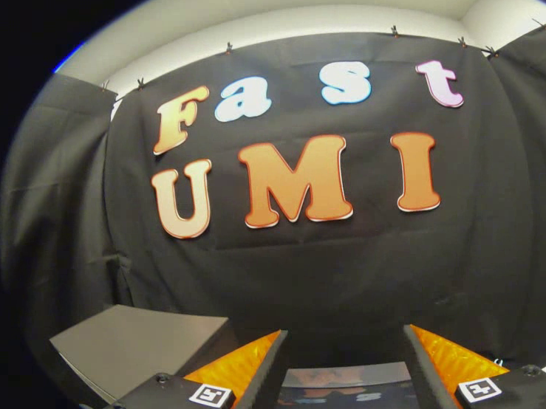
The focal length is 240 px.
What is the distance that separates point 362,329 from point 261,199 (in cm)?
66.9

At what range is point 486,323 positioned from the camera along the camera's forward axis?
59.2 cm

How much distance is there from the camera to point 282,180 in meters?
0.843

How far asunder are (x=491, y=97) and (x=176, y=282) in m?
1.720

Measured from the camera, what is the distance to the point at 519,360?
1.412 feet

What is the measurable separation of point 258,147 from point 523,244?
115.5 centimetres

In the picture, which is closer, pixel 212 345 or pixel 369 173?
pixel 212 345

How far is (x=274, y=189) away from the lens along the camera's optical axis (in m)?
0.850

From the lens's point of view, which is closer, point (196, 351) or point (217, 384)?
point (217, 384)

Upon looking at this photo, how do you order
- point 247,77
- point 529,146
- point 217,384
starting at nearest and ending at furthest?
point 217,384
point 529,146
point 247,77

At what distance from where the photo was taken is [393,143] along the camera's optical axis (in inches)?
30.03

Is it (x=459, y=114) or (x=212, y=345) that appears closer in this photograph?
(x=212, y=345)

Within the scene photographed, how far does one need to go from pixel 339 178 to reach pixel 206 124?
25.10 inches

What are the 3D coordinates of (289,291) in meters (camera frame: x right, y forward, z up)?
(0.047, 0.830, -0.359)

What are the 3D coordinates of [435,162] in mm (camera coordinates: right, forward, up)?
(562, 717, 199)

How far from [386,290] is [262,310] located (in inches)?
19.07

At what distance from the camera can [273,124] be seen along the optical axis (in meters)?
0.896

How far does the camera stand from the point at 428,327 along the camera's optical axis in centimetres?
67.5

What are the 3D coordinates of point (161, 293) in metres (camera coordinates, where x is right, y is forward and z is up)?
(-0.596, 1.056, -0.464)

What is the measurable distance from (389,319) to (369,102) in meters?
0.955

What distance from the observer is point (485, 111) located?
65.8cm

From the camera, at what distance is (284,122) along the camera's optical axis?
88.5 centimetres

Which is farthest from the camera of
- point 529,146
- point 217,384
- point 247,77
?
point 247,77
